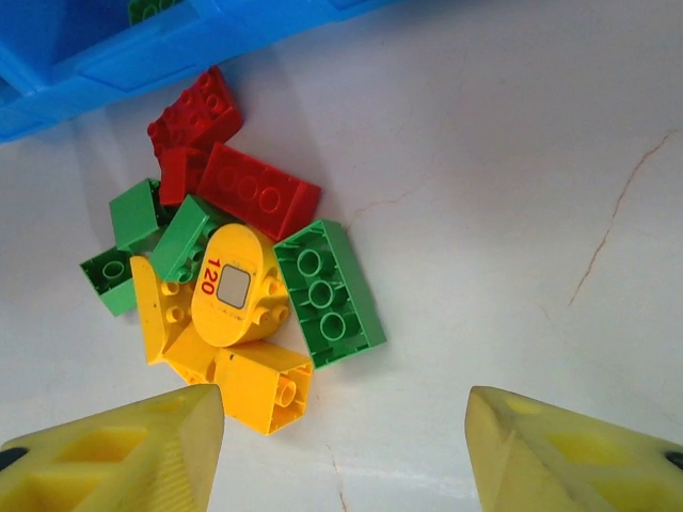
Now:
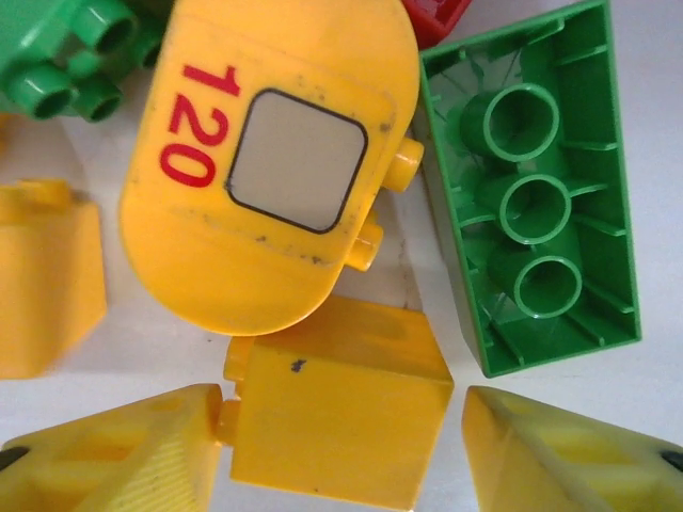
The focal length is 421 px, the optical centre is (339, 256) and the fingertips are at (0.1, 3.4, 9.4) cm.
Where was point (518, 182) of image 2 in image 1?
[311, 284]
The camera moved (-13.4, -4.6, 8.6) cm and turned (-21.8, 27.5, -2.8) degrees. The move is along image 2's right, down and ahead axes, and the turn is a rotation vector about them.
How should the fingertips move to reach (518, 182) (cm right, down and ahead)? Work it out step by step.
Same point in image 1: (311, 284)
Lens distortion: small
With the camera's turn undone = (311, 284) rotated by (21.8, -27.5, 2.8) degrees = (75, 98)
Parallax in x = 75 − 518 = -443 px
Pixels from centre = 75 − 339 = -264 px
Depth = (focal length × move right − pixels from centre × move ahead) / parallax = (421 × (-13.4) − (-264) × 8.6) / (-443) = (-5641.4 − (-2270.4)) / (-443) = -3371 / (-443) = 7.6 cm
Right of the camera = (x − centre x) × depth / focal length = (518 − 339) × 7.6 / 421 = 3.2 cm
Down from the camera = (y − centre y) × depth / focal length = (182 − 256) × 7.6 / 421 = -1.3 cm
From the fingertips = (right, down, depth) − fingertips = (3.2, -1.3, 7.6) − (0.1, 3.4, 9.4) = (3.1, -4.7, -1.8) cm
Is that point where the fingertips would close? no
